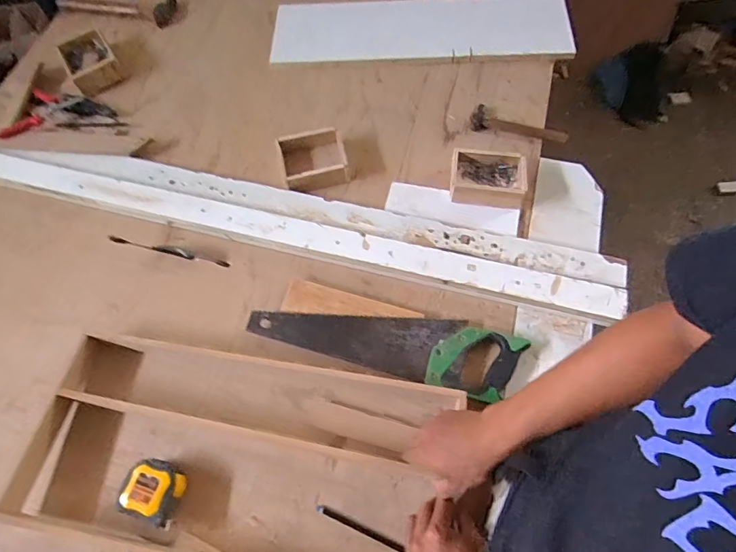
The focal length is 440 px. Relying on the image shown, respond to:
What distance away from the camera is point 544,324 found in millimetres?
726

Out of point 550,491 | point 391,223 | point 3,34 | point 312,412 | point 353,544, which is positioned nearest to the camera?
point 550,491

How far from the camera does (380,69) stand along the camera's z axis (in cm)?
93.6

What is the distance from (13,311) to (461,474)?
2.605ft

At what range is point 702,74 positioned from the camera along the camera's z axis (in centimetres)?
164.1

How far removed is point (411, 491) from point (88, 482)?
47.2 cm

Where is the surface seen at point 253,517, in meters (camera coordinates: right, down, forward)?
(-0.165, 0.346, 0.632)

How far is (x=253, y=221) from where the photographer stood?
2.585ft

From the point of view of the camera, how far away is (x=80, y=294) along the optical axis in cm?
77.7

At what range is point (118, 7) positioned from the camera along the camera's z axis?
1.107 m

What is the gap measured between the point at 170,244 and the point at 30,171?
0.338m

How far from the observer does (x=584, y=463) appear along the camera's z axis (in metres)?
0.377

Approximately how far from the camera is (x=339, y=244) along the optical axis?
76.6 cm

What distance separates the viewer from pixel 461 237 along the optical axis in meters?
0.774

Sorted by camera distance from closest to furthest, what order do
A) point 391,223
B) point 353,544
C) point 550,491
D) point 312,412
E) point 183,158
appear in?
point 550,491 → point 353,544 → point 312,412 → point 391,223 → point 183,158

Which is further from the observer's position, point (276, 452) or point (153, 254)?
point (153, 254)

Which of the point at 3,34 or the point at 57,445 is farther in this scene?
the point at 3,34

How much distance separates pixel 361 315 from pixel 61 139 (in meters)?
0.748

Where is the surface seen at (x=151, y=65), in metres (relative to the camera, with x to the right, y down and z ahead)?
(-0.505, -0.491, 1.023)

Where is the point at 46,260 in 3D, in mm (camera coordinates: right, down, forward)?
(-593, -30, 805)

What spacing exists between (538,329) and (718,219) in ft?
4.518

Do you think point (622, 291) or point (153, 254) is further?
point (153, 254)

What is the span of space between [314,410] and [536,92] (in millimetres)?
756
